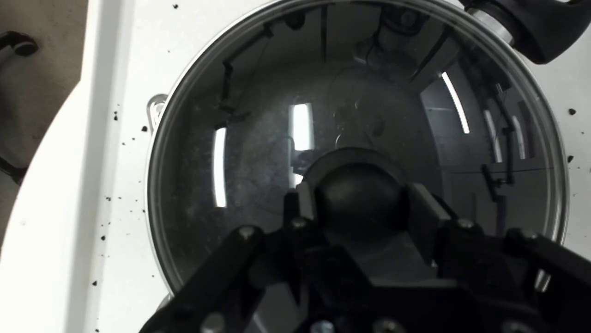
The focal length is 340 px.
The distance of the lid at x=259, y=152 from the spot at x=350, y=198 is about 7.4 cm.
The distance of the spot at x=159, y=221 from the spot at x=403, y=40 is about 18.6 cm.
The distance of the spot at x=295, y=46 from the spot at x=273, y=292 is about 14.7 cm.
The distance of the spot at x=235, y=305 from the spot at x=88, y=152 is about 29.5 cm.
The depth of the lid at x=259, y=152 is 20.8 cm.
The camera sees the spot at x=159, y=221 at a depth of 21.2 cm.
